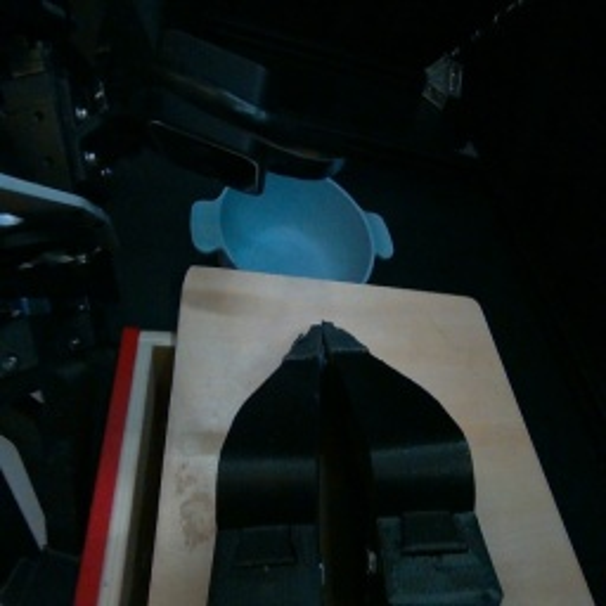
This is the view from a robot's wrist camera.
Input: Report the depth value at point (415, 536). I need it in cm. Return JSON.
Output: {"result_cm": 7.0}
Input: Measure how far point (415, 536) and point (391, 548) are from each other. I need it in cm. Return JSON.
Output: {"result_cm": 0.5}
Input: How much distance separates the camera from point (458, 529) (cm)? Return JSON.
Output: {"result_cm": 7.1}
Input: Estimate the camera's range to point (292, 552). I need it in cm. Return JSON.
Output: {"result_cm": 6.9}
Input: How far off is point (391, 548) from whoever took this picture (cm)? Return JSON.
Output: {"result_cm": 6.9}
Input: How far into the scene is point (263, 510), counting from the camera (cm)? Return JSON.
Output: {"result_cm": 7.1}
Input: Which one is more distant from the lens: point (301, 424) or point (368, 365)? Return JSON.
Output: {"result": "point (368, 365)"}
